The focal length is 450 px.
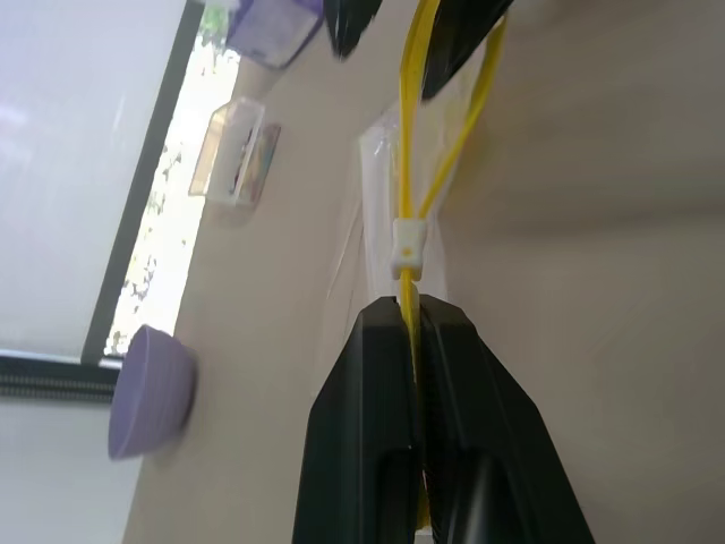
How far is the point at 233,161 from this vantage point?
1.449ft

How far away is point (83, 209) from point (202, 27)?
0.35 meters

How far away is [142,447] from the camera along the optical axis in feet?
1.27

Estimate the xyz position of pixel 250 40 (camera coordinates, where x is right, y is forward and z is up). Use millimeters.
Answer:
(-103, 410, 220)

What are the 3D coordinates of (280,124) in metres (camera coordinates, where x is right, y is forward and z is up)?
(-0.075, 0.411, 0.141)

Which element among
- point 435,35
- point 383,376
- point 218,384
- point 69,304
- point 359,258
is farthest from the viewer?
point 69,304

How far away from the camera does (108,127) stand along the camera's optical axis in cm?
66.1

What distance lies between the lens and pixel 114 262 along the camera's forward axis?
68.4 centimetres

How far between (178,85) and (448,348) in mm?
772

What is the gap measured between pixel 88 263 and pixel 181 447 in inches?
15.39

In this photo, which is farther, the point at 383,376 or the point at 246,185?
the point at 246,185

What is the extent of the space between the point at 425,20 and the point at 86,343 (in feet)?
2.39

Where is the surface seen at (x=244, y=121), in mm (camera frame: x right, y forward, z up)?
(-116, 438, 153)

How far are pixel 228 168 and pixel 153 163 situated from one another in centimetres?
32.5

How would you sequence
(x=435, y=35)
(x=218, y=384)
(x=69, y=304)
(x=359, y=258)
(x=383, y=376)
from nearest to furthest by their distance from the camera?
(x=383, y=376) < (x=435, y=35) < (x=359, y=258) < (x=218, y=384) < (x=69, y=304)

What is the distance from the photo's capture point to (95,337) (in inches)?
26.78

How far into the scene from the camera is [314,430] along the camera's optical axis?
6.6 centimetres

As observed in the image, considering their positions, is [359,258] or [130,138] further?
[130,138]

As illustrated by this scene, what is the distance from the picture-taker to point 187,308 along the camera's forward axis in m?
0.52

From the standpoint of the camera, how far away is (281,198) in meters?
0.37

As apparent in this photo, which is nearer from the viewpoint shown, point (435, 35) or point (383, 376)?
point (383, 376)

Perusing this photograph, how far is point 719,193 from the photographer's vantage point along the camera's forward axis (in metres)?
0.12

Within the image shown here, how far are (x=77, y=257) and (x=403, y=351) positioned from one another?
72.8 centimetres
